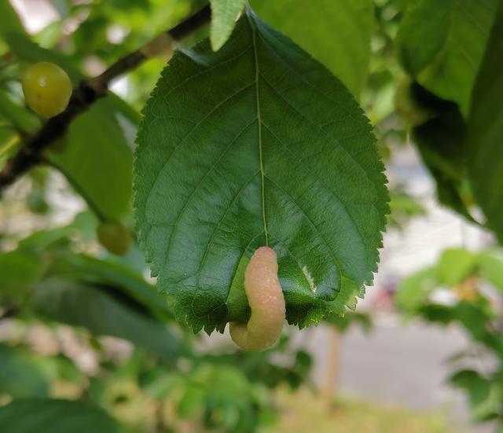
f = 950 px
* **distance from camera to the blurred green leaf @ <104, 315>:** 33 cm.
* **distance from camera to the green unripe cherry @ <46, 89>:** 20 cm.
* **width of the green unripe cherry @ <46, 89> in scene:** 1 cm.
